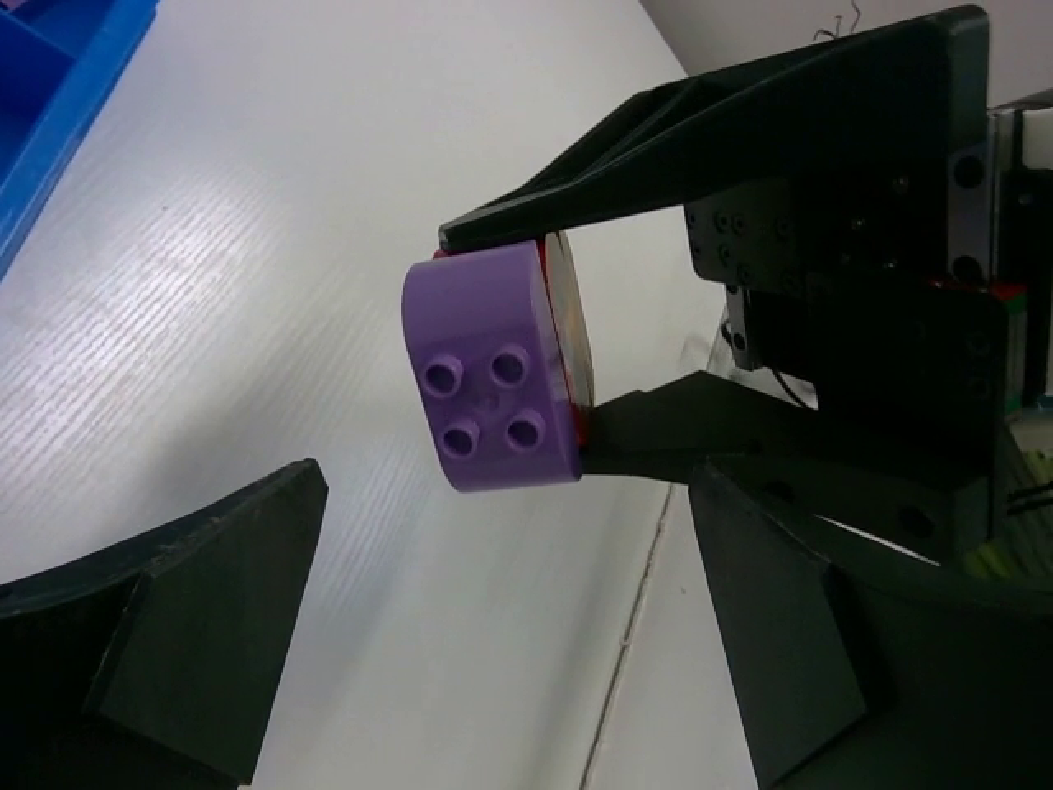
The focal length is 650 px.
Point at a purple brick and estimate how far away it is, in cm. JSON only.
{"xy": [477, 313], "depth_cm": 14.6}
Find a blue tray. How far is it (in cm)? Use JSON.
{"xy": [71, 33], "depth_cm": 28.2}
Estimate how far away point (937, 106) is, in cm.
10.7
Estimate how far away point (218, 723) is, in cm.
10.1
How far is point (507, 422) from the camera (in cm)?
15.1
